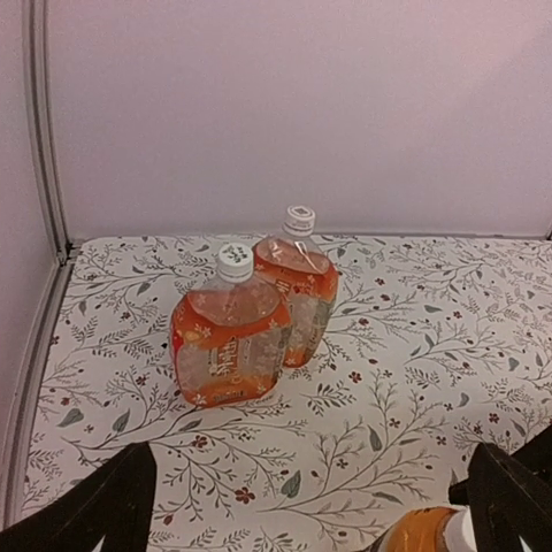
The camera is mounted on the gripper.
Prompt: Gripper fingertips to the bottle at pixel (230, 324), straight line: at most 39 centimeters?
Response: yes

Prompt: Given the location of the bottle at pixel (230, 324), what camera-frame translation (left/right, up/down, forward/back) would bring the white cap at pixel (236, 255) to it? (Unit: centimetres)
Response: 0.9 centimeters to the left, then 5.9 centimeters down, then 1.8 centimeters forward

